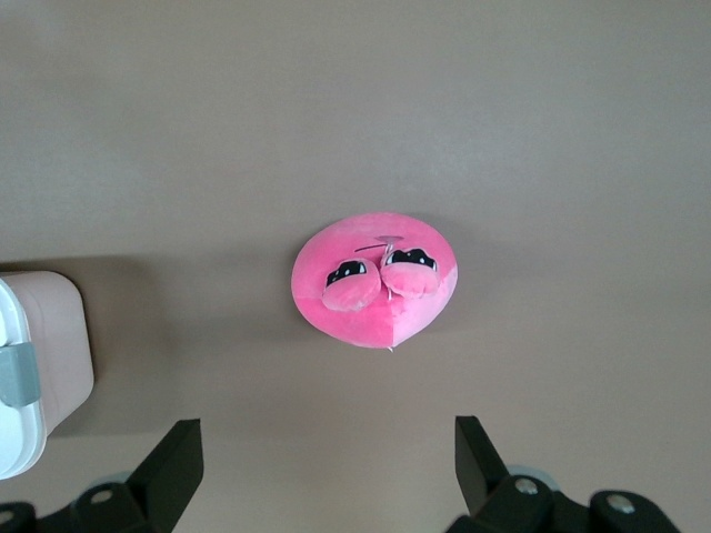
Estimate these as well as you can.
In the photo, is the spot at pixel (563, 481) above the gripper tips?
No.
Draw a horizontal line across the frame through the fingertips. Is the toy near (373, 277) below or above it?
The toy near (373, 277) appears above the fingertips in the frame.
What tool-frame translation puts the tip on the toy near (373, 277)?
27 mm right, 25 mm up and 231 mm forward from the fingertips.
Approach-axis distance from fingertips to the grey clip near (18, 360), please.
271 mm in the pointing direction.
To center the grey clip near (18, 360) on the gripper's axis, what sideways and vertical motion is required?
The alignment correction needed for the grey clip near (18, 360) in gripper coordinates is 336 mm left and 66 mm down.
